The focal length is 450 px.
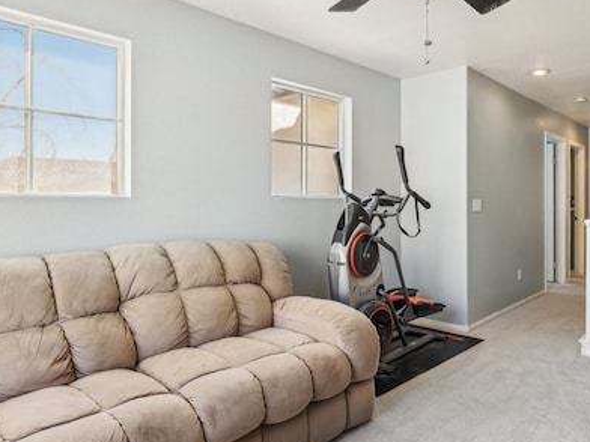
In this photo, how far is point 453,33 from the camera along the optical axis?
316cm

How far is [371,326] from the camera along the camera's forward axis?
2.44 m

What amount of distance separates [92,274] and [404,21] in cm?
246

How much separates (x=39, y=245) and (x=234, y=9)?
71.4 inches

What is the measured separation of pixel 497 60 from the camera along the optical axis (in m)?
3.71

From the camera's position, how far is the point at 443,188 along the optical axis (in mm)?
4158

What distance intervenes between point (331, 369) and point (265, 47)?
2.34 meters

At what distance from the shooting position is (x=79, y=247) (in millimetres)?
2558

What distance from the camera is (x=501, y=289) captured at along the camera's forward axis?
4.54 m

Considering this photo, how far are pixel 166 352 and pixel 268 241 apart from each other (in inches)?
49.5

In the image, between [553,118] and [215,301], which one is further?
[553,118]

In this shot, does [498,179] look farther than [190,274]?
Yes

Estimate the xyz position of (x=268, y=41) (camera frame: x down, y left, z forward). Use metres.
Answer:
(-1.34, 0.18, 3.35)

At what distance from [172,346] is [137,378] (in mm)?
349

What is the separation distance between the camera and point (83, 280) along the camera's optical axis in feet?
7.52

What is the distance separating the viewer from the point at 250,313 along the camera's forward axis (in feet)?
8.73

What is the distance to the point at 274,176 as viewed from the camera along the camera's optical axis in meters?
3.54

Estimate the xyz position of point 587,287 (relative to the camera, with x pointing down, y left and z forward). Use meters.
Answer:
(0.53, -2.32, 3.28)

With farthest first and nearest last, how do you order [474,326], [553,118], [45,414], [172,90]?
[553,118], [474,326], [172,90], [45,414]

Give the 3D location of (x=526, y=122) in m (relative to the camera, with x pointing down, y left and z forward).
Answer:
(-1.16, -2.73, 4.93)

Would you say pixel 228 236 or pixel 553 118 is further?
pixel 553 118

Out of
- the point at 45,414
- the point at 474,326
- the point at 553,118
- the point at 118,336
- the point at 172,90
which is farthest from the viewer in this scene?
the point at 553,118

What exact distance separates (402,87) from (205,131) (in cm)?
238
